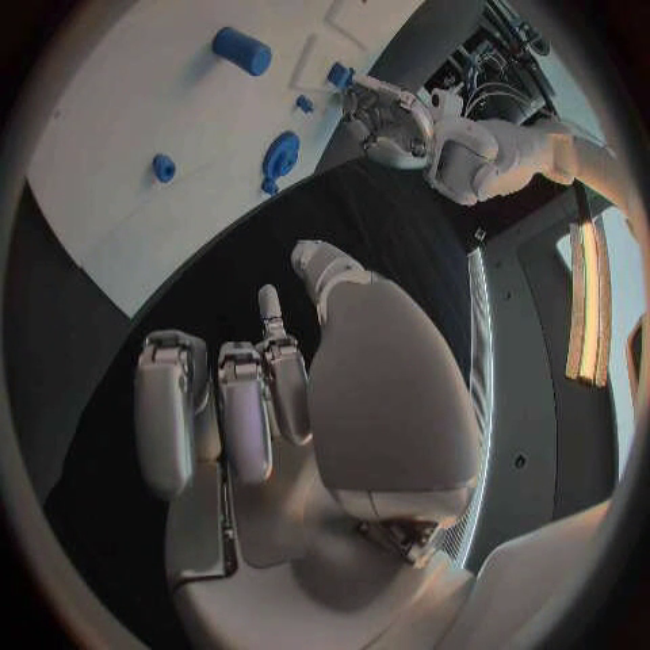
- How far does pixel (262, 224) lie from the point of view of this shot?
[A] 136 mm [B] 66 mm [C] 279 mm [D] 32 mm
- C
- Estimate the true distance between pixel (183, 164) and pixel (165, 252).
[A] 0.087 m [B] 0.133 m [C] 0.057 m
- A
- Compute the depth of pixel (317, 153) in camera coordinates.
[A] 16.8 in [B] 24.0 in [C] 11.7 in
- C
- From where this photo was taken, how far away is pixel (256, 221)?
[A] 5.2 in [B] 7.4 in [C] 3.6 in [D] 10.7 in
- D
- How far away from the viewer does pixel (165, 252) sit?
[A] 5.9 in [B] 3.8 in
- A
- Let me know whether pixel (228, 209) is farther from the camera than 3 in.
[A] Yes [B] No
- A
